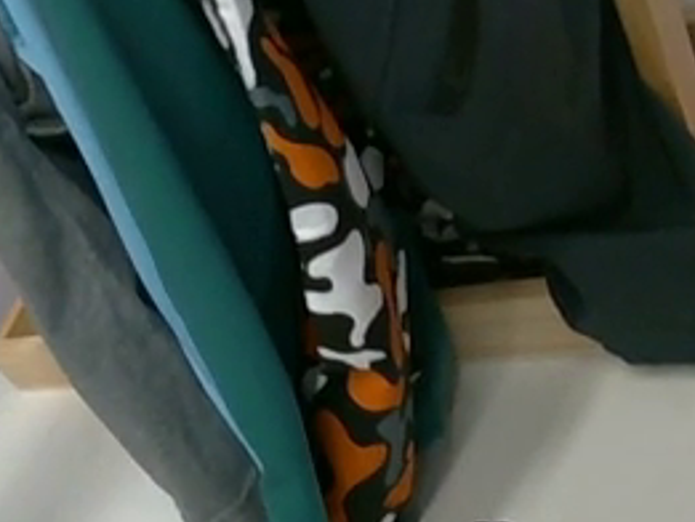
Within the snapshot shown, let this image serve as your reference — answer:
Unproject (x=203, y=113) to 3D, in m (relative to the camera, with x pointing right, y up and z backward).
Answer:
(-0.061, 0.063, -0.439)

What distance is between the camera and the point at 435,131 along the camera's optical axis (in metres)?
0.461

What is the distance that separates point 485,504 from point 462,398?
0.250ft

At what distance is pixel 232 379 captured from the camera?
448 millimetres

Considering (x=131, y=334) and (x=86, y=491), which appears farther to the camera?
(x=86, y=491)

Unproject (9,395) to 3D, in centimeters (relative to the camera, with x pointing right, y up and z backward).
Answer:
(-28.7, -11.2, -84.6)

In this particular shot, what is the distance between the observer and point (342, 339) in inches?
17.86

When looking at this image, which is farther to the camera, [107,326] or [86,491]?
[86,491]

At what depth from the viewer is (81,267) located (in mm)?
467

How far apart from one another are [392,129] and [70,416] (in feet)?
1.459

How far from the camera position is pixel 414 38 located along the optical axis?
424mm

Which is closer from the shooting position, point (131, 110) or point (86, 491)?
point (131, 110)

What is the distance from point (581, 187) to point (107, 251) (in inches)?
9.46

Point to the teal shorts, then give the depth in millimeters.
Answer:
(203, 299), 441 millimeters

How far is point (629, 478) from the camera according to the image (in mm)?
539

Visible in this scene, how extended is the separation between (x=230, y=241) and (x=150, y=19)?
3.87 inches

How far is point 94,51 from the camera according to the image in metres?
0.415

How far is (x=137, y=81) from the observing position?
427mm
